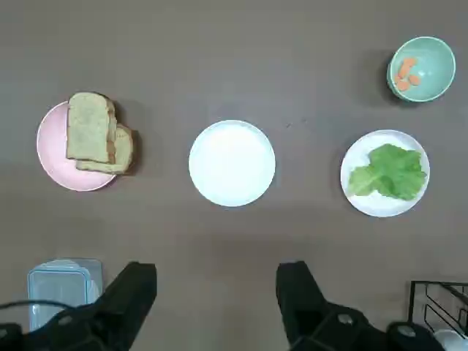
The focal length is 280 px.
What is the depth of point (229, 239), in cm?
64.1
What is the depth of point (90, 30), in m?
0.611
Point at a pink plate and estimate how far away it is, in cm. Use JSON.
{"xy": [53, 149], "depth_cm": 62.9}
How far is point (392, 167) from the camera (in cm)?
58.8
